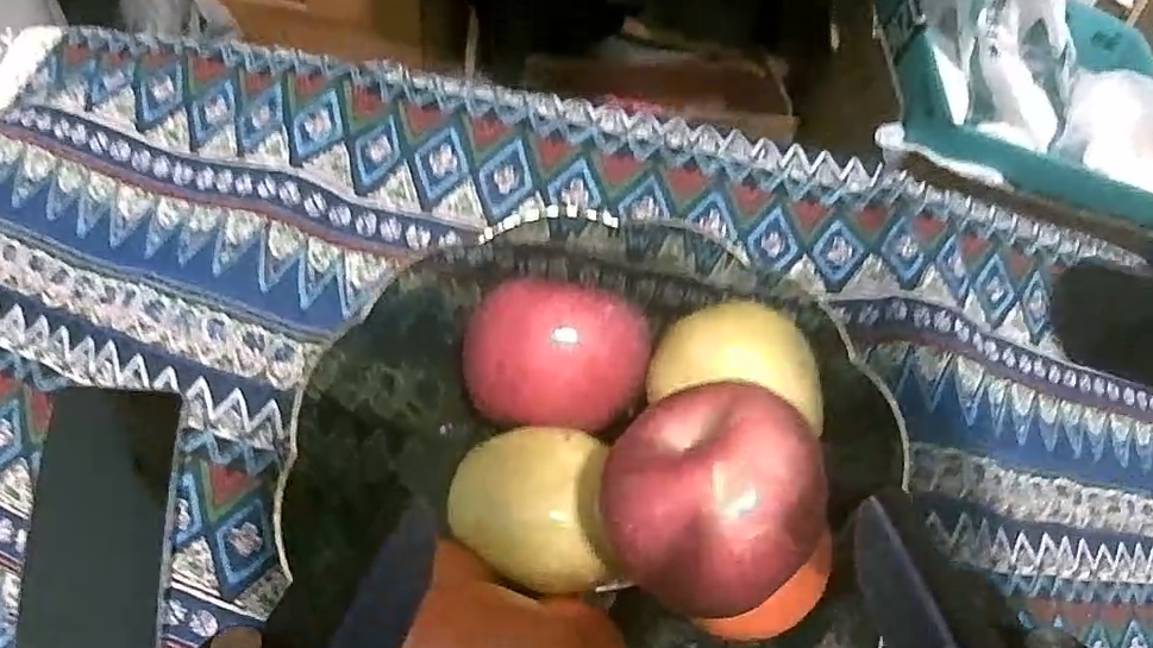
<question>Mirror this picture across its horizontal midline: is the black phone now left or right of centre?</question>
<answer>left</answer>
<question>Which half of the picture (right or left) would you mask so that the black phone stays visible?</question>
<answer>right</answer>
